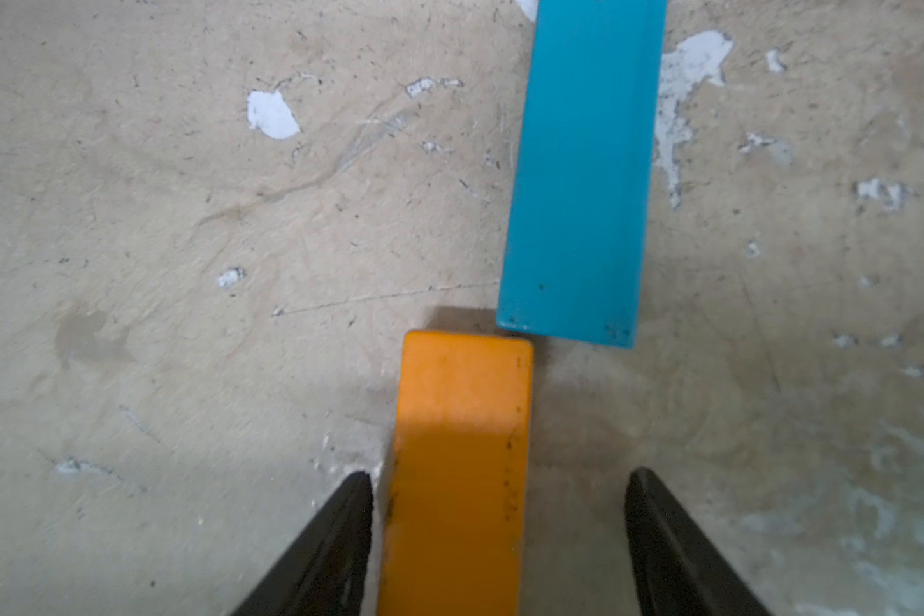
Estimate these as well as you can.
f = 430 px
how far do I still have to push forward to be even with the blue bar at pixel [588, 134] ~0.033 m
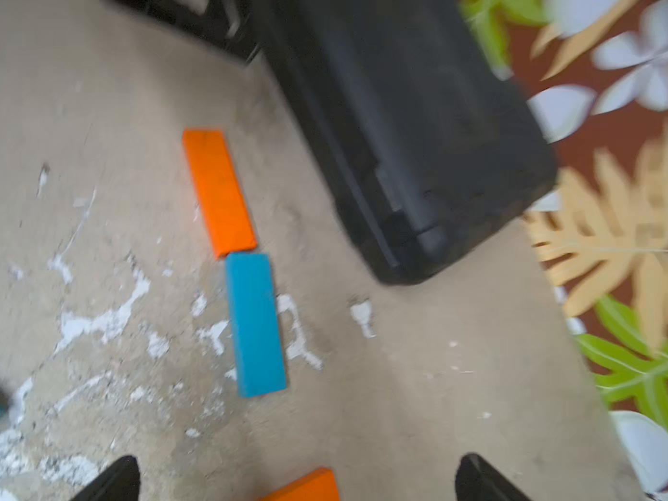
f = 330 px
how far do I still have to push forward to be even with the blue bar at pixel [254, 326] ~0.118 m
